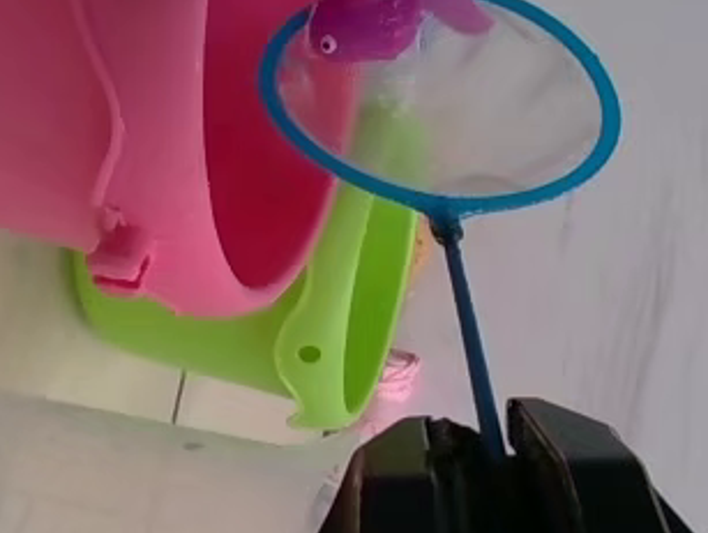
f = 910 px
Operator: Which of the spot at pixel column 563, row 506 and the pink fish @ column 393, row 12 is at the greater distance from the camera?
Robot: The pink fish @ column 393, row 12, it's more distant.
